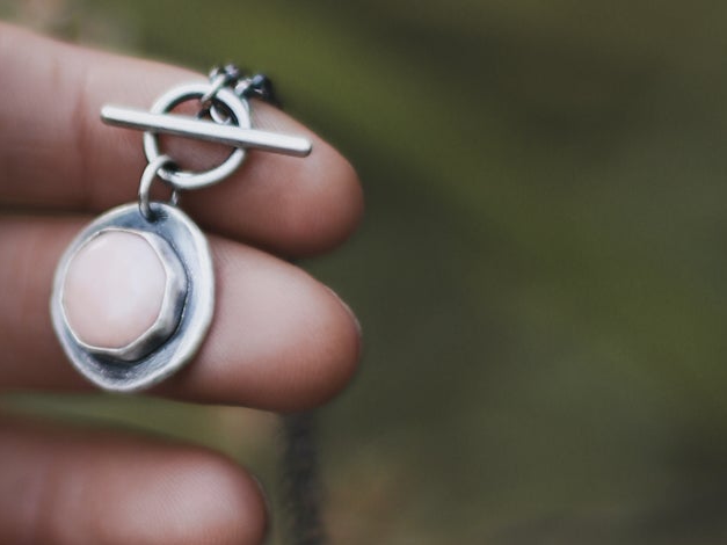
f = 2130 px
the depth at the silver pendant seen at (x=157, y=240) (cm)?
22.2 centimetres.

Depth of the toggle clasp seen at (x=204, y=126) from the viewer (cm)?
21.7 centimetres.

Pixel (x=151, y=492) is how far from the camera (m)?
0.242 metres.

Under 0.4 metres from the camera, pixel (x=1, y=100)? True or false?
True.

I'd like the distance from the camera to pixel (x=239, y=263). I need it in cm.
22.2 centimetres.

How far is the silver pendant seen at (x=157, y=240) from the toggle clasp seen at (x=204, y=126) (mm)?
14 millimetres.

